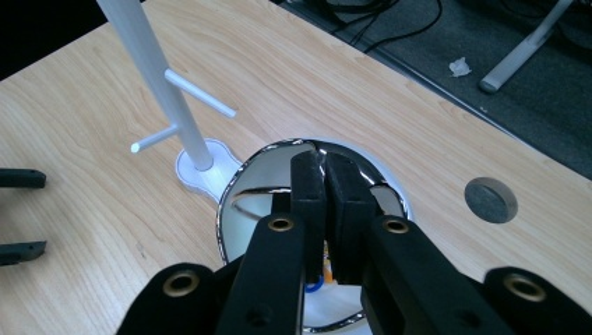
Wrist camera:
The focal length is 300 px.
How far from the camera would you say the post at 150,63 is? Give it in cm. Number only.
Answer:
19.3
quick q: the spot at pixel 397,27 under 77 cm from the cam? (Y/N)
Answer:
N
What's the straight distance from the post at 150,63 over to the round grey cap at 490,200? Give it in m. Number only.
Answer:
0.331
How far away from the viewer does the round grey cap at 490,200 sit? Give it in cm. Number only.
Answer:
30.9
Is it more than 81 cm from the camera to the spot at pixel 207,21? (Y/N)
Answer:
N
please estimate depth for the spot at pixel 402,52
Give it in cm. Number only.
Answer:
129.9
